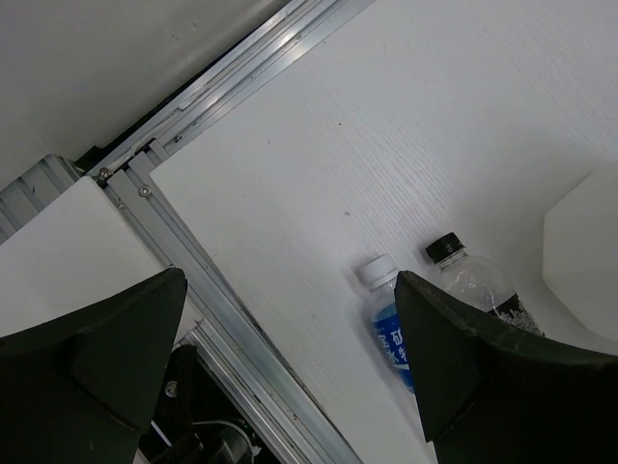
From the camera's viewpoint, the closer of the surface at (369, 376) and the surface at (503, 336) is the surface at (503, 336).
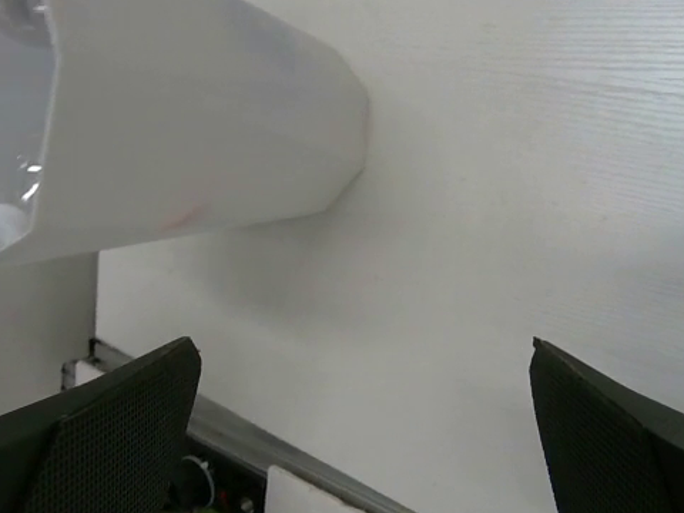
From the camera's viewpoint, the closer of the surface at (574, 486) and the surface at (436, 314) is the surface at (574, 486).
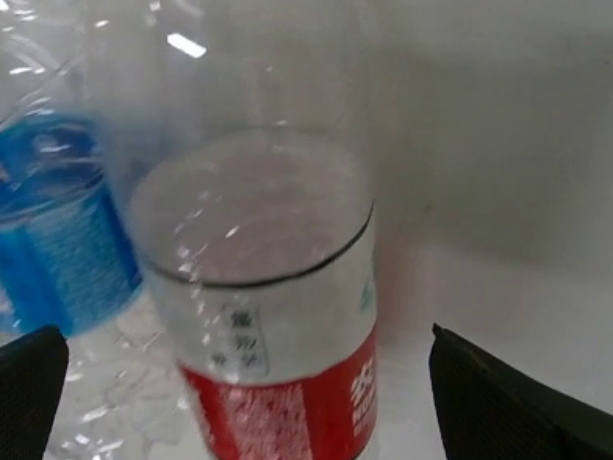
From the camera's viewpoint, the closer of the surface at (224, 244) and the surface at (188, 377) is the surface at (224, 244).
